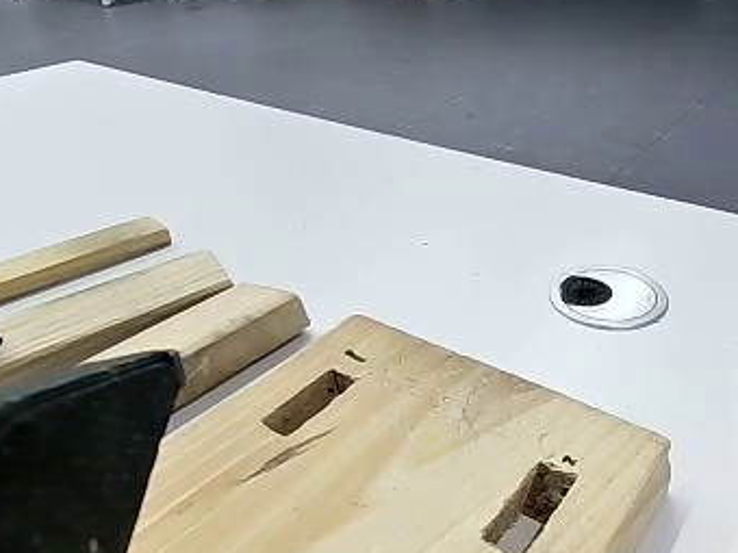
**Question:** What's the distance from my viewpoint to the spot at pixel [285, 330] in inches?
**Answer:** 11.8 in.

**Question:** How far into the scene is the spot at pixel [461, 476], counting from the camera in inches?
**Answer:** 7.6 in.

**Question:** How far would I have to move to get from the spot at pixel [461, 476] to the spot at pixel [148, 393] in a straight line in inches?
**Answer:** 4.9 in.

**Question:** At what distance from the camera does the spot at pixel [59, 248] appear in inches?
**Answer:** 15.3 in.

